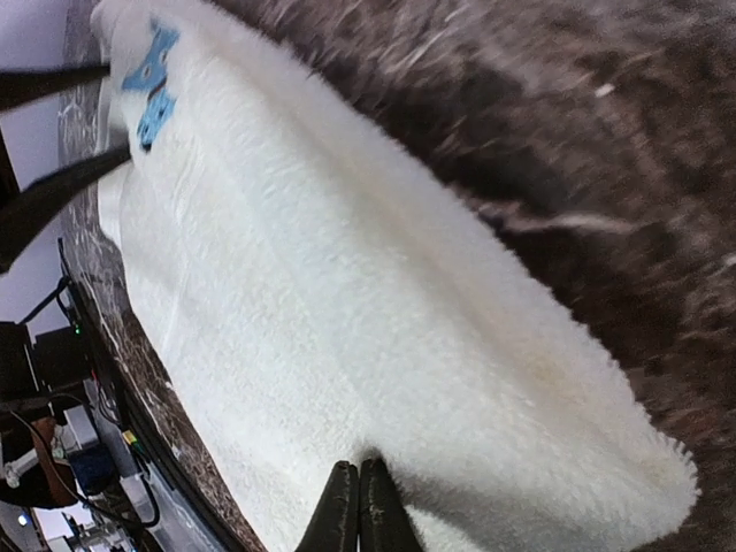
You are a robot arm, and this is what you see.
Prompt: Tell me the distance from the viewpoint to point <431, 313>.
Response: 7.1cm

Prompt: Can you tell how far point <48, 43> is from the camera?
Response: 30.9cm

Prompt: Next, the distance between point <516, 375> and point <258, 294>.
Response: 6.9cm

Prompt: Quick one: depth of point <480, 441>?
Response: 6.6cm

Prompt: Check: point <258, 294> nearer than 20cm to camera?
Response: yes

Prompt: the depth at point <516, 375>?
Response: 6.3cm

